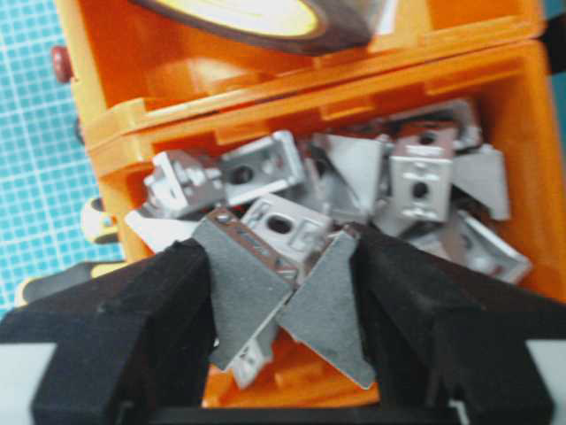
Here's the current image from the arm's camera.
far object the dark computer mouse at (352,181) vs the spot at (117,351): No dark computer mouse visible.
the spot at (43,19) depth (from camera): 44.9 cm.
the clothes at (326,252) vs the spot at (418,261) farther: Not in this picture.
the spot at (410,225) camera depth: 22.3 cm.
